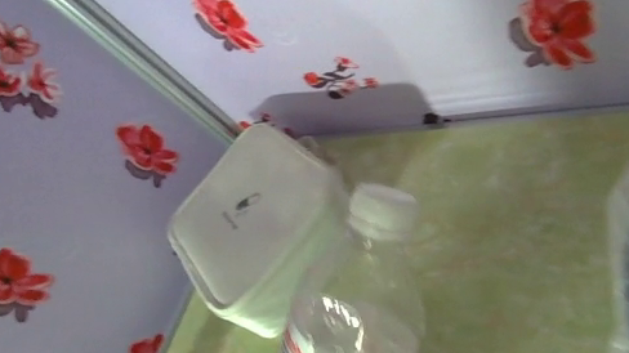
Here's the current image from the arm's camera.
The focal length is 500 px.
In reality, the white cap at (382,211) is 0.03 metres wide.
